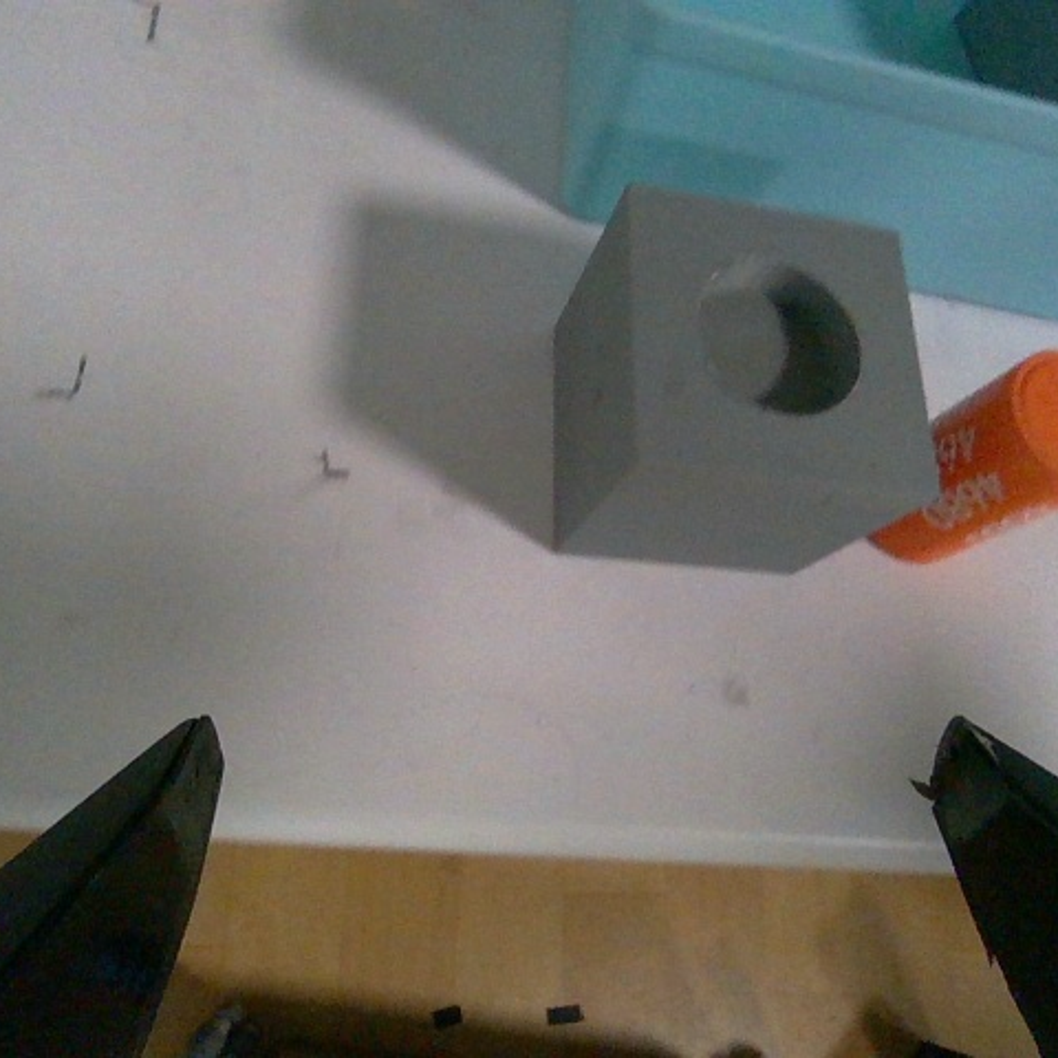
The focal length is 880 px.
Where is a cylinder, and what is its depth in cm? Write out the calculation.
Position in the image: (1010, 455)
Opposite edges: (970, 399), (1023, 520)
Span in pixels = √((1023 - 970)² + (520 - 399)²) = 132 px
Physical span ≈ 4.2 cm
Distance = focal length · physical span / span in pixels = 880 · 4.2 / 132 = 28.0 cm
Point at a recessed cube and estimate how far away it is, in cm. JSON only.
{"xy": [735, 389], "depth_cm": 25.5}
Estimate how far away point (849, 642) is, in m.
0.309
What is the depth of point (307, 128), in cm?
33.8
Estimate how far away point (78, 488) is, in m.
0.275
